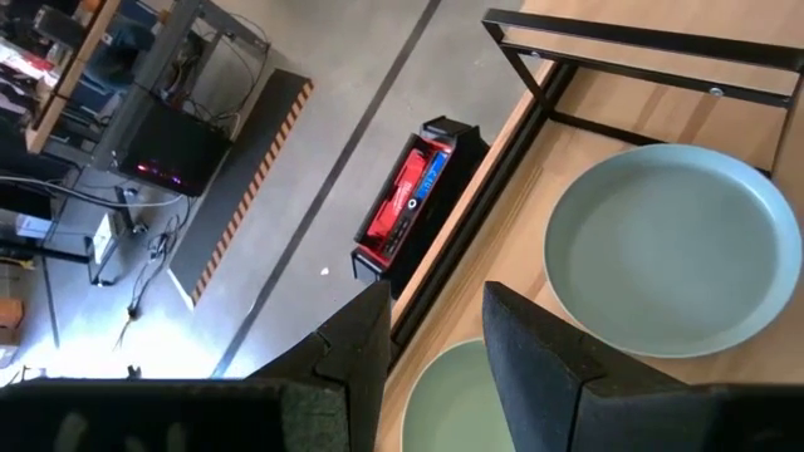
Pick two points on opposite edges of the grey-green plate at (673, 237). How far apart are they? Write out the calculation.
Physical span ≈ 18.6 cm
Opposite edges: (672, 145), (672, 357)
Span in the image = 357 − 145 = 212 px
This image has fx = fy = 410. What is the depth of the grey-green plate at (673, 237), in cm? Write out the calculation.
Depth = focal length × physical span ÷ span in the image = 410 × 18.6 ÷ 212 = 36.0 cm
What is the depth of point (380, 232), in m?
1.177
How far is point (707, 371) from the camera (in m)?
0.319
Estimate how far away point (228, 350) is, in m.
2.161
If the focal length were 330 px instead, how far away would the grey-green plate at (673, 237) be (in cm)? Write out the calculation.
Depth = focal length × physical span ÷ span in the image = 330 × 18.6 ÷ 212 = 29.0 cm
